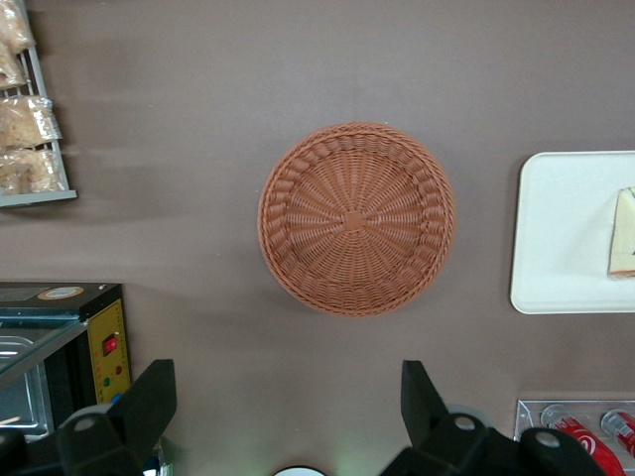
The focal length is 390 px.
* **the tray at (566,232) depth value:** 62.0 cm.
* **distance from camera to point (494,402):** 68.8 cm.
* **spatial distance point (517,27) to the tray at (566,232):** 32.4 cm.
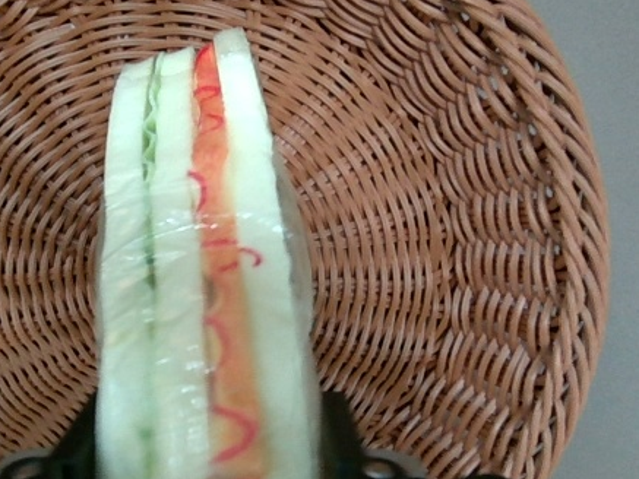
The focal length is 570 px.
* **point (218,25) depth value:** 20.5 cm.
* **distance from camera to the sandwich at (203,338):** 12.2 cm.
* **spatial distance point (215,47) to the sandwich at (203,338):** 9.9 cm.
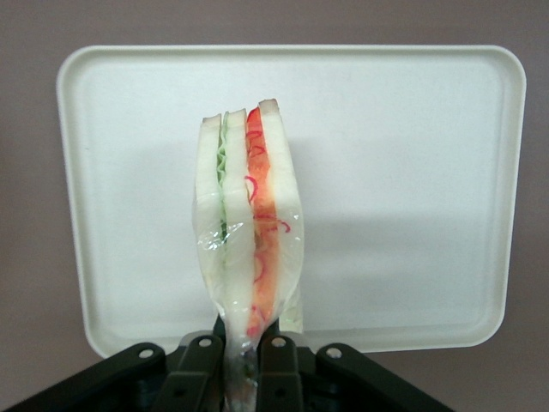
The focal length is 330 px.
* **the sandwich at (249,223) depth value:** 14.6 cm.
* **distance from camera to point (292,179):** 15.7 cm.
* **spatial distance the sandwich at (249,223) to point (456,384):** 31.0 cm.
